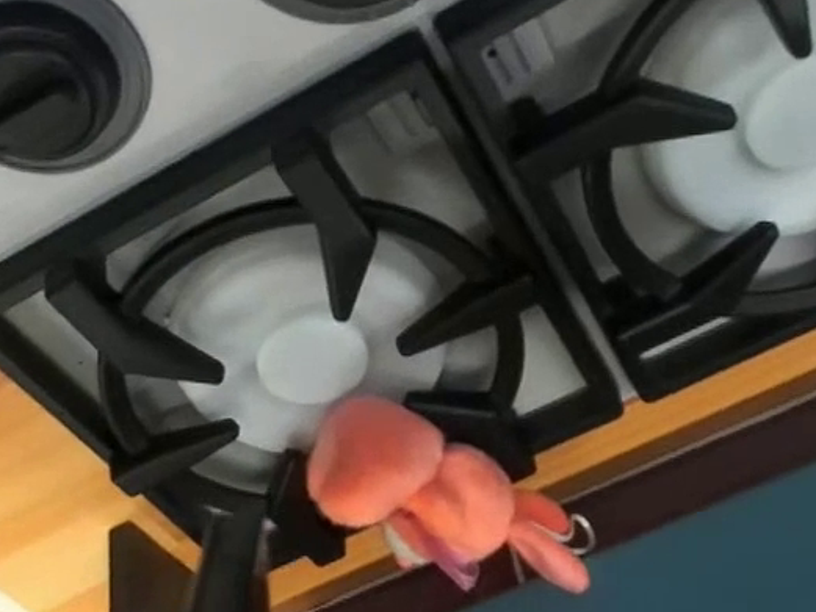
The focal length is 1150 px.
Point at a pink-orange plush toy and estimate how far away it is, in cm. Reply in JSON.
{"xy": [414, 484], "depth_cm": 30.2}
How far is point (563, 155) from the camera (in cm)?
26.6
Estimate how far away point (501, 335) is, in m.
0.307
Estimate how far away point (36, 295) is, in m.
0.287
